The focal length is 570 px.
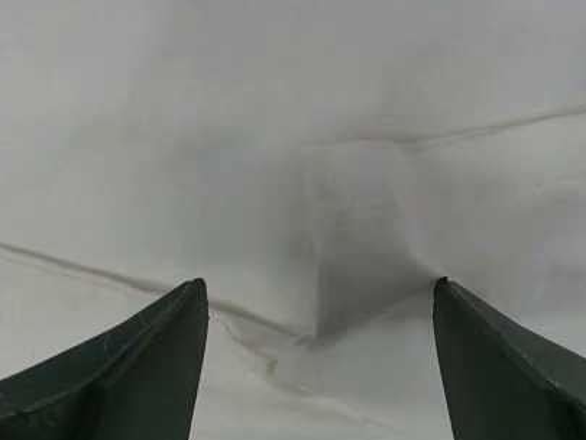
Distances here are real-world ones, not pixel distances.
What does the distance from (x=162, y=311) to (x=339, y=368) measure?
0.093 metres

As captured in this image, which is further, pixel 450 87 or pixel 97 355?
pixel 450 87

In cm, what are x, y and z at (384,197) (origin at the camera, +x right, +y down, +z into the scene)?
(2.7, -0.7, 16.8)

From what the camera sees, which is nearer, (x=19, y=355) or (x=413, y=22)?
(x=413, y=22)

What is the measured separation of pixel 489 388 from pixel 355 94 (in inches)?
3.48

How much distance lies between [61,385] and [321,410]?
0.451ft

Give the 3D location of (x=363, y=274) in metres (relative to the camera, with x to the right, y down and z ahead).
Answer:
(0.023, 0.017, 0.179)

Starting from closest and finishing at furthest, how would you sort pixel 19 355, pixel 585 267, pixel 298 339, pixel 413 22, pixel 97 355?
pixel 97 355 < pixel 413 22 < pixel 585 267 < pixel 298 339 < pixel 19 355

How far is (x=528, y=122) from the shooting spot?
15.3cm

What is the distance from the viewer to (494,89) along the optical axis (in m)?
0.151

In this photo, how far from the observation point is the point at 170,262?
0.188 m

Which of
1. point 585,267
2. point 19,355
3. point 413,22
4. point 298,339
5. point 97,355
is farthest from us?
point 19,355

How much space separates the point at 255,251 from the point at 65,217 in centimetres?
6.2

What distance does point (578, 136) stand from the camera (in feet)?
0.500

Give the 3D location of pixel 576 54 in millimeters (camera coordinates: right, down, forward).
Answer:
(74, -43, 144)

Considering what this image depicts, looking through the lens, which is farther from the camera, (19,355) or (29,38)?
(19,355)

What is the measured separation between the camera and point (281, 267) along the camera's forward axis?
0.183m

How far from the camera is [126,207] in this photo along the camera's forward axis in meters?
0.182

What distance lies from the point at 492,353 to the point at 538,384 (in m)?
0.018

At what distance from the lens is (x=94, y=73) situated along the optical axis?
16.6 cm

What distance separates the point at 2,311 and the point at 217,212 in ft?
0.304

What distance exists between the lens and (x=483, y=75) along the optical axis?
0.492 feet

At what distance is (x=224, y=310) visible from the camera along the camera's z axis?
0.633ft
